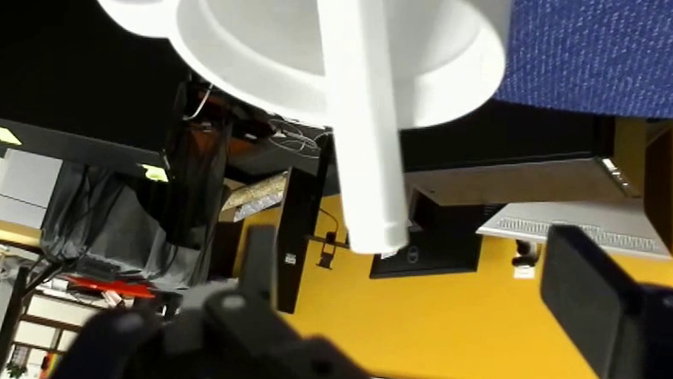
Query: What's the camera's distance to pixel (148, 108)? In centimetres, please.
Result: 146.2cm.
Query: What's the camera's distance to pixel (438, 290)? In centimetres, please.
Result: 219.4cm.
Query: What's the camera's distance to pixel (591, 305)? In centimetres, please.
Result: 14.2cm.
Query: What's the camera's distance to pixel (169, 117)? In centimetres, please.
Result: 146.5cm.
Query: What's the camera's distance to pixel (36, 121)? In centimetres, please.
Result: 141.4cm.
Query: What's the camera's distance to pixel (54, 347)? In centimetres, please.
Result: 229.2cm.
